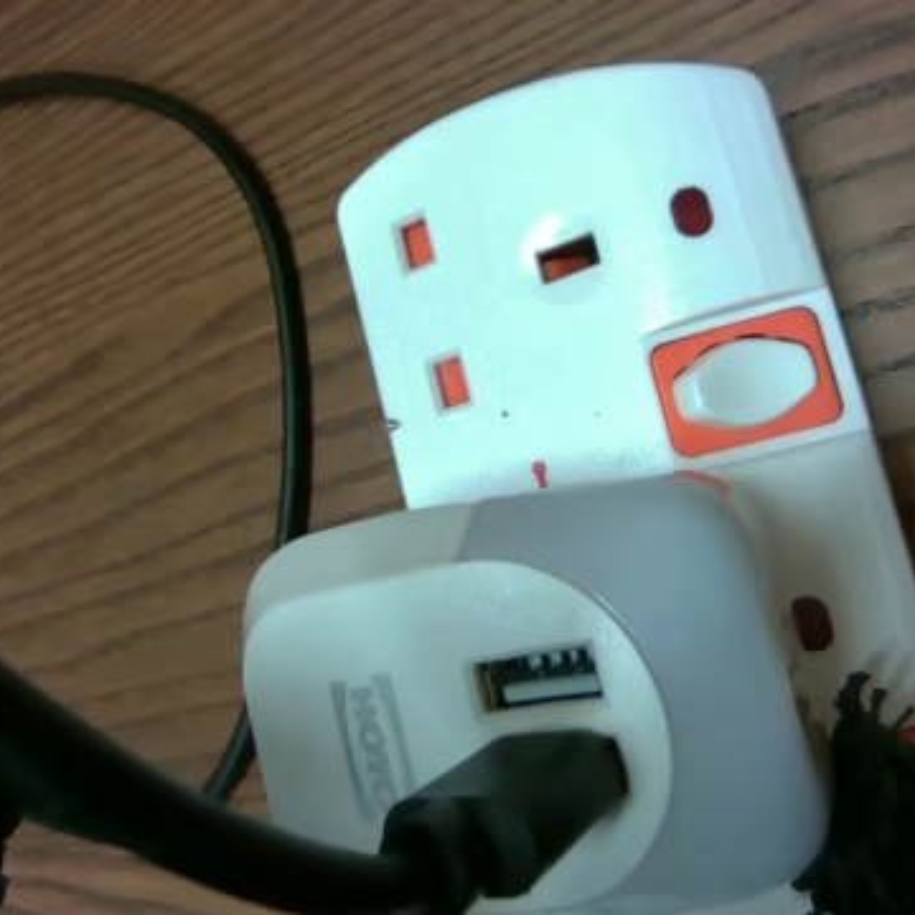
(1) relative position of the white adapter at x=461, y=623 wrt fingertips in gripper coords
Answer in centimetres. A rough figure will do. Spell it out.
Solution: right zero centimetres; up two centimetres; forward zero centimetres
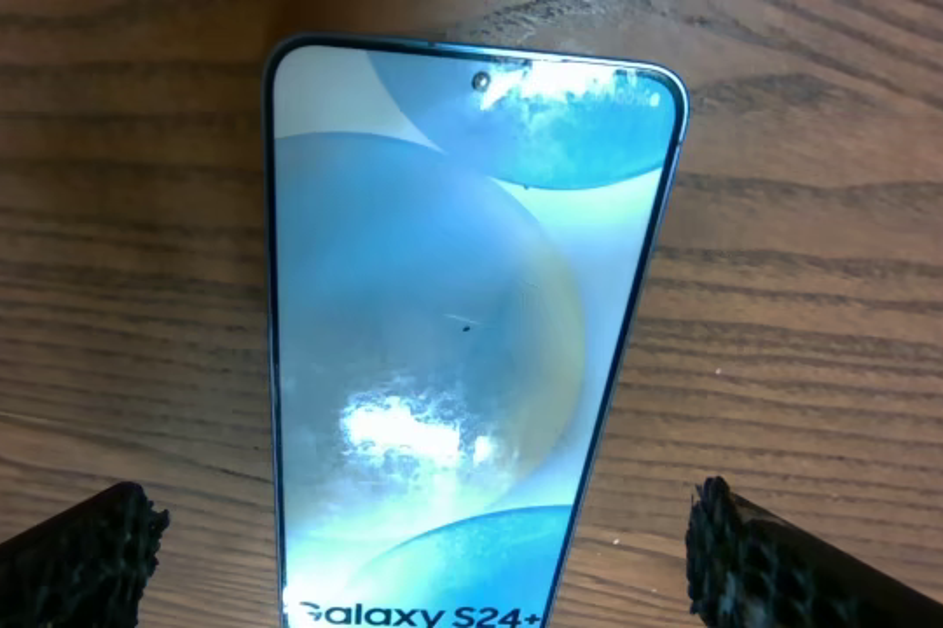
(2) relative position of the phone at x=472, y=163 wrt fingertips in gripper coords
Answer in centimetres. A rough figure will do. Spell it out.
Solution: right one centimetre; up five centimetres; forward three centimetres
